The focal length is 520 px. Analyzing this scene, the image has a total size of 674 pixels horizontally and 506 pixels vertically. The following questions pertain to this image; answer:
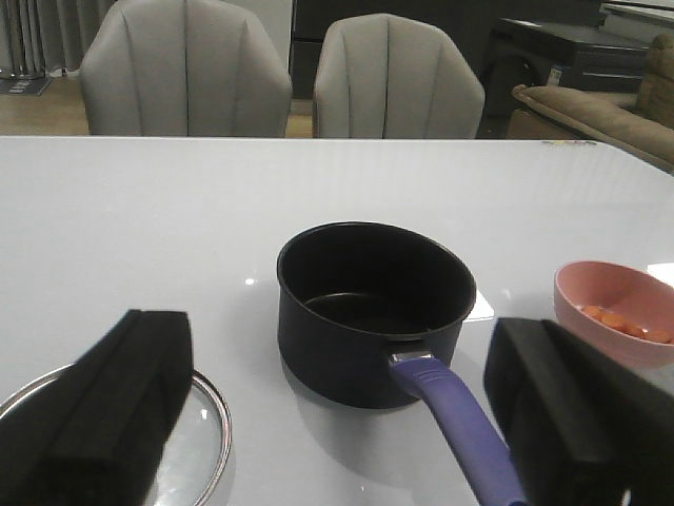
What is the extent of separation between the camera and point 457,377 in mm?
330

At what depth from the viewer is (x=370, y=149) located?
0.95 metres

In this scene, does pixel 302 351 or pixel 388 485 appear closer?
pixel 388 485

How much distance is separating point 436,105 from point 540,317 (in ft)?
3.21

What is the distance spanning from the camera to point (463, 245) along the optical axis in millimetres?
678

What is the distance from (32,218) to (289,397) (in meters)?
0.41

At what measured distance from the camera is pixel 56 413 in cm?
7.6

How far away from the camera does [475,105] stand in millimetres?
1387

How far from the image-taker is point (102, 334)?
18.26 inches

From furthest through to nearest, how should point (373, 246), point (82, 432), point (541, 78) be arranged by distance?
point (541, 78), point (373, 246), point (82, 432)

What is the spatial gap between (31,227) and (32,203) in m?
0.06

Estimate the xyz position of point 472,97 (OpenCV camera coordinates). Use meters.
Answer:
(0.359, -0.352, 1.384)

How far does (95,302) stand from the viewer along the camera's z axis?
19.69 inches

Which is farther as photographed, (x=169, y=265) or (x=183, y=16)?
(x=183, y=16)

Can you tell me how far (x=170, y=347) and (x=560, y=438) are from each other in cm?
6.6

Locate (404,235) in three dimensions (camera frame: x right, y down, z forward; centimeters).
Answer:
(6.5, 0.6, 49.9)

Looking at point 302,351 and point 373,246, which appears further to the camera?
point 373,246

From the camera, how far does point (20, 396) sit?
0.39m

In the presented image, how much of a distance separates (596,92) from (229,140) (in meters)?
1.66

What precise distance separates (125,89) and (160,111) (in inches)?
4.06

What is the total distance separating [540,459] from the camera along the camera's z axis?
82 millimetres

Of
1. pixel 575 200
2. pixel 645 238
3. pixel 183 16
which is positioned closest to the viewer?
pixel 645 238

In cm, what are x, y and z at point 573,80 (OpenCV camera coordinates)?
(89.3, -56.4, 197.4)
